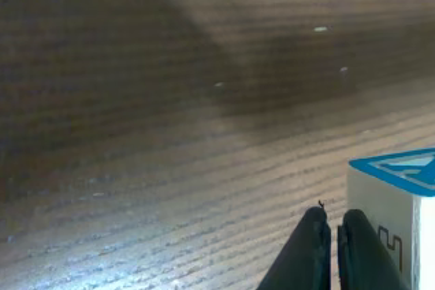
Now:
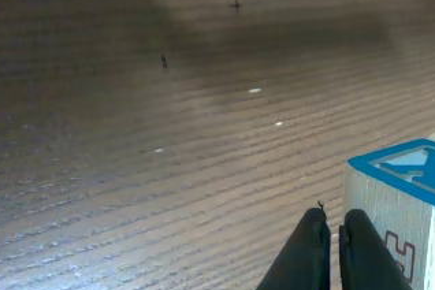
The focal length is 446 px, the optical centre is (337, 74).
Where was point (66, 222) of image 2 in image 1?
[120, 154]
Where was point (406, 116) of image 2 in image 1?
out of view
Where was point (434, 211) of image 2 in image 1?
moved
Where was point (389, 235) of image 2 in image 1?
moved
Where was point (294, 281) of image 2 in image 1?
on the gripper
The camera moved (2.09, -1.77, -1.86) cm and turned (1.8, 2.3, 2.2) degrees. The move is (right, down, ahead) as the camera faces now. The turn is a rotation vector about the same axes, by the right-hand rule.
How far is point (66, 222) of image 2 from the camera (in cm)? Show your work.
Same point in image 1: (120, 154)
Lens distortion: small
Without the rotation = (120, 154) rotated by (-1.8, -2.3, -2.2) degrees = (100, 179)
Shift in y = 179 − 222 = -43 px
Pixels from centre = 179 − 74 = 105 px
Depth = (focal length × move down − pixels from centre × move ahead) / shift = (446 × (-1.77) − 105 × (-1.86)) / (-43) = (-789.42 − (-195.3)) / (-43) = -594.12 / (-43) = 13.8 cm
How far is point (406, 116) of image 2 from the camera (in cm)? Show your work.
Same point in image 1: out of view, so can't triangulate
Estimated depth ≈ 24.3 cm
